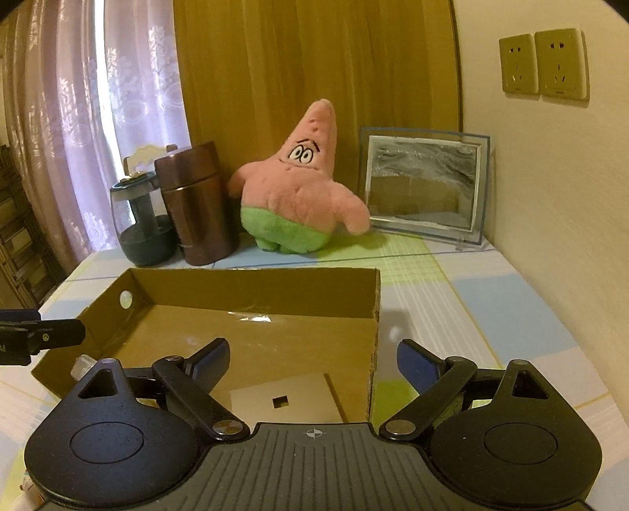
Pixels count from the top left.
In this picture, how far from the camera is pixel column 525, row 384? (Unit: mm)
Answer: 68 mm.
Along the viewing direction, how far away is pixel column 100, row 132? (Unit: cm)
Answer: 110.3 cm.
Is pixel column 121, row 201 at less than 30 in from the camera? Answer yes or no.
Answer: Yes.
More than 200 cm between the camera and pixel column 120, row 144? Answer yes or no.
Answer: No.
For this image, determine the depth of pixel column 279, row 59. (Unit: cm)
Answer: 39.3 cm.
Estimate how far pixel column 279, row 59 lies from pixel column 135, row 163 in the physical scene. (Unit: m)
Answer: 1.009 m.
